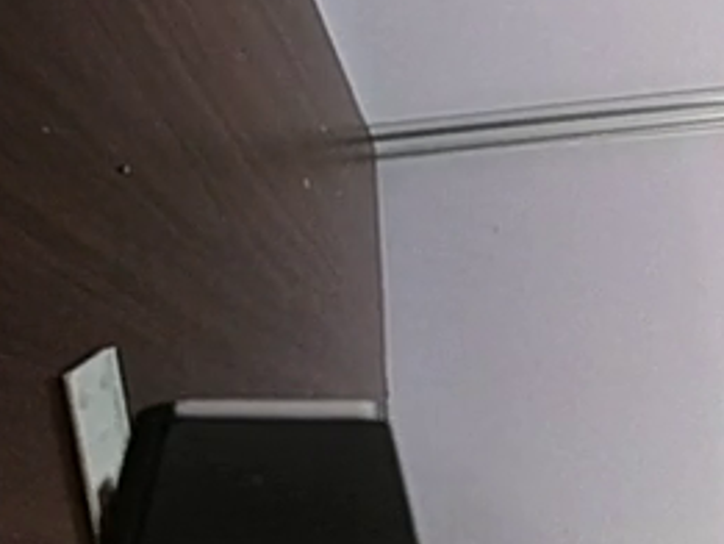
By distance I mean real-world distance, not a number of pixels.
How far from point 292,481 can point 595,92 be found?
2.933ft

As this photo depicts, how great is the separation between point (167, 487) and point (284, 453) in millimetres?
11

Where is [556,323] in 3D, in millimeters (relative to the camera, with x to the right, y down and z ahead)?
(190, 51, 903)

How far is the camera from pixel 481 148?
0.960m

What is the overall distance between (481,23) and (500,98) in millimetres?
156

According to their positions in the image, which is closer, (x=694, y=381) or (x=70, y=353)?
(x=70, y=353)

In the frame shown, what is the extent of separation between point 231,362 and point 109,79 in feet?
0.474

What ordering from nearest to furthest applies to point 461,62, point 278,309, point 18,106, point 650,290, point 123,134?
point 18,106 < point 123,134 < point 278,309 < point 461,62 < point 650,290

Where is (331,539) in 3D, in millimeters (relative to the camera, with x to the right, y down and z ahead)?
(-2, 19, 66)

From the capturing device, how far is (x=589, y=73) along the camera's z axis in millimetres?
871

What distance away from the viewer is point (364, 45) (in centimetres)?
78.2

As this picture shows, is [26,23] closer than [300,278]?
Yes

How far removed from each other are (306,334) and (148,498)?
0.460 metres

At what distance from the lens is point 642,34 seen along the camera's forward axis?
0.797 meters

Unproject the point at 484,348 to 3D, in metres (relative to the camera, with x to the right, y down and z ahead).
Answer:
(0.119, 0.074, 0.905)

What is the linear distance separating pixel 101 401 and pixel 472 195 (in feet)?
2.414

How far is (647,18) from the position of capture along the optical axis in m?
0.773

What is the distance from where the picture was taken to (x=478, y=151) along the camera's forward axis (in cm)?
96.1

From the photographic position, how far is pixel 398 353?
91.4cm

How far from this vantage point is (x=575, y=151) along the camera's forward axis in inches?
37.34

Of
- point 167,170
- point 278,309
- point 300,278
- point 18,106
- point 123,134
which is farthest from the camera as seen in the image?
point 300,278

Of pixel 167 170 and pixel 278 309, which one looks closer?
pixel 167 170

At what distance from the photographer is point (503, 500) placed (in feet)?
2.836
